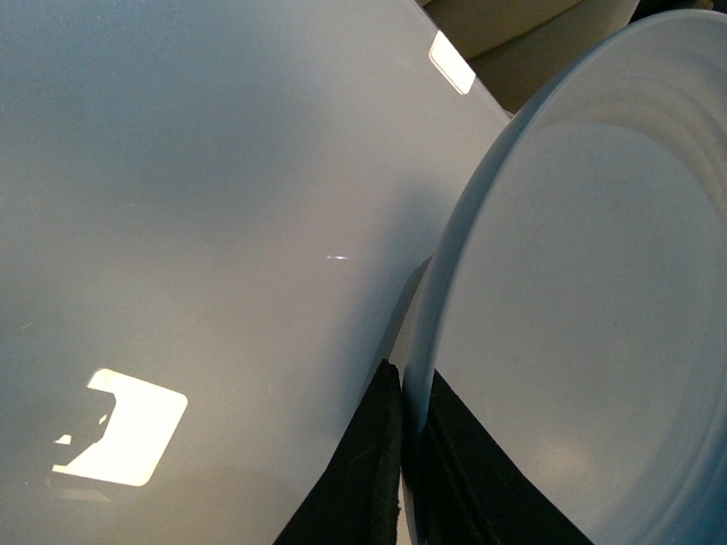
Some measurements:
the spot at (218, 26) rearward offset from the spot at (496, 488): 304 millimeters.
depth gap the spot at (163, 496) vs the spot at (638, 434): 178 millimeters.
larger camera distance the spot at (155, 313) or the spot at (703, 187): The spot at (155, 313).
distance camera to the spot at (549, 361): 136 millimeters.
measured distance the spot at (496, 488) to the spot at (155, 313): 327 millimeters.
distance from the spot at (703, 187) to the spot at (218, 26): 363 millimeters.
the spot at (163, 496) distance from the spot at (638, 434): 330 millimeters.
